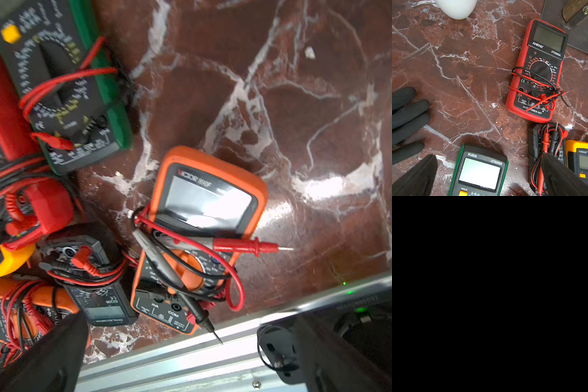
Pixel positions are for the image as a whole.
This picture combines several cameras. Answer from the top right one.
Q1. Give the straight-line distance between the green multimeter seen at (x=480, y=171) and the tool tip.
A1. 10.9 centimeters

